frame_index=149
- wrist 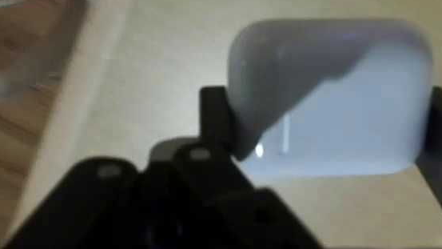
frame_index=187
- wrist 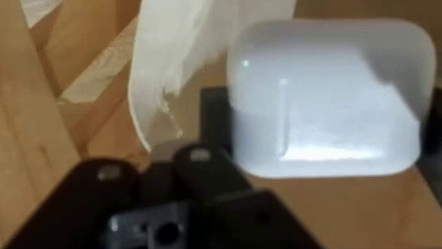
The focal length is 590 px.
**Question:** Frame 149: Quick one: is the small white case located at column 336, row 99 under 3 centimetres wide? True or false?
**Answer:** False.

